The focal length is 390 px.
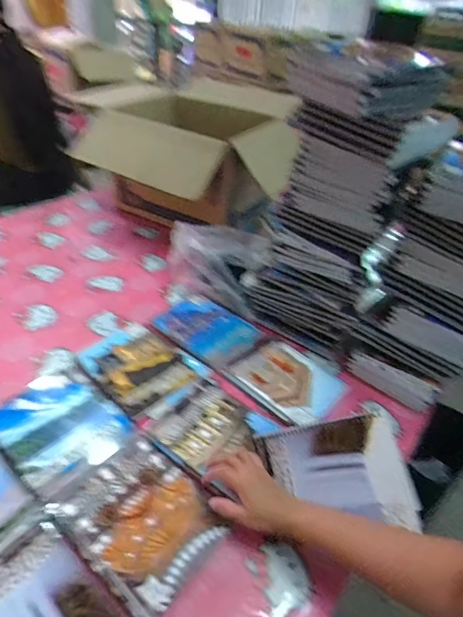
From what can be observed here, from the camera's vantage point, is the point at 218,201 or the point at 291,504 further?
the point at 218,201

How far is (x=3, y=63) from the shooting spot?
1.55 m

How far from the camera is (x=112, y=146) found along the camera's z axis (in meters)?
1.11

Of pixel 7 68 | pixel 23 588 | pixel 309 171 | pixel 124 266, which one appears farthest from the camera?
pixel 7 68

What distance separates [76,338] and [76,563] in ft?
1.36

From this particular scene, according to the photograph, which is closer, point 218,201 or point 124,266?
point 124,266

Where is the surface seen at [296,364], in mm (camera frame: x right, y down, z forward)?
(130, 113, 778)

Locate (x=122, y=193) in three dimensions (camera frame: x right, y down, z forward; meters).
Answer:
(-0.346, -0.368, 1.237)

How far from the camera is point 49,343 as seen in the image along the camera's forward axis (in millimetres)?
760

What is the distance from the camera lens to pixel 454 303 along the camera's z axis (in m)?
0.65

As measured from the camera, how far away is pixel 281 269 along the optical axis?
820mm

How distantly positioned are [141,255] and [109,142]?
355mm

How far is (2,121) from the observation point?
1684 mm

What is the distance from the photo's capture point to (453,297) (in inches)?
25.40

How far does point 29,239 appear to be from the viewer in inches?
41.68

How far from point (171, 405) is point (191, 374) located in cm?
8.0

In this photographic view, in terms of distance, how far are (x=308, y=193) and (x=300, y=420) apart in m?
0.40

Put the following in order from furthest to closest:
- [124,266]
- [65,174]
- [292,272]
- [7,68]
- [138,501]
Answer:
[65,174]
[7,68]
[124,266]
[292,272]
[138,501]

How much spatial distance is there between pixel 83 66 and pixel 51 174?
610 millimetres

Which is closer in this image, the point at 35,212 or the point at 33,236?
the point at 33,236

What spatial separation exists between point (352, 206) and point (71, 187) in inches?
64.32

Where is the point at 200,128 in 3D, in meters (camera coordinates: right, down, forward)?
(-0.105, -0.610, 1.318)

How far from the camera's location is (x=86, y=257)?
39.92 inches
